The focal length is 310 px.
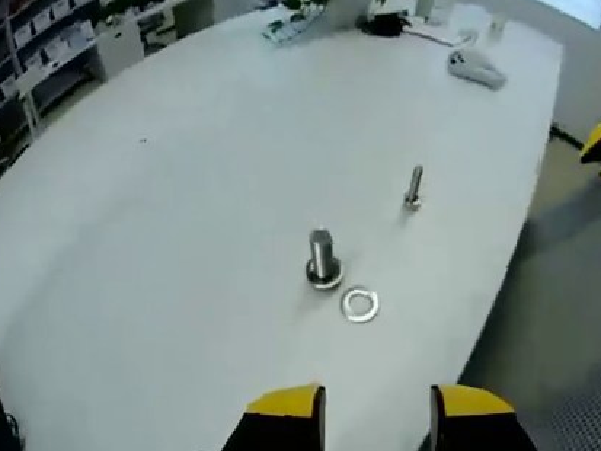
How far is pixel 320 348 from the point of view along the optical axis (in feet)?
0.847

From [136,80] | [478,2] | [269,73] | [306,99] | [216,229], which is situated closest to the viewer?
[216,229]

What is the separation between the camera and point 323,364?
9.80 inches

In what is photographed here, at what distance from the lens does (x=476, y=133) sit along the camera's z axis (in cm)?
43.1

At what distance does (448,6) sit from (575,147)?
137.4 cm

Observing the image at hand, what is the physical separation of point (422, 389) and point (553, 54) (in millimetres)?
1400

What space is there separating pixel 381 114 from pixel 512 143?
22.8cm

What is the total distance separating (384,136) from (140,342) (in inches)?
16.44

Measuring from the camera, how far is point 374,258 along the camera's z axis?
0.308 metres

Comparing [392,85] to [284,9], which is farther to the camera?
[284,9]

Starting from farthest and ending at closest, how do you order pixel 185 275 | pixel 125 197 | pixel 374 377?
pixel 125 197 → pixel 185 275 → pixel 374 377

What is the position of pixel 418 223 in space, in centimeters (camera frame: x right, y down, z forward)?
(13.2, -0.3, 32.9)

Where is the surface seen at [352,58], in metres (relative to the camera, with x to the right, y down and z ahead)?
(0.100, -0.388, 0.636)

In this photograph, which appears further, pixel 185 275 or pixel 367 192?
pixel 367 192

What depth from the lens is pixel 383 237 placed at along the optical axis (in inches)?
12.65

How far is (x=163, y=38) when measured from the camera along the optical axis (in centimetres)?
331.7

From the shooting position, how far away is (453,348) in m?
0.238

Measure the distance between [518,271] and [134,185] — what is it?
54.2 centimetres

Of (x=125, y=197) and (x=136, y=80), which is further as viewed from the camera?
(x=136, y=80)

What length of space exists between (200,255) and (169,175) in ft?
0.546

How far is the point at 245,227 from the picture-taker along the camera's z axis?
0.352 meters

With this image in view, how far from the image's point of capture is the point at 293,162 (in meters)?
0.414

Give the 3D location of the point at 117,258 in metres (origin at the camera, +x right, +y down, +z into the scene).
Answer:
(-0.245, 0.036, 0.352)
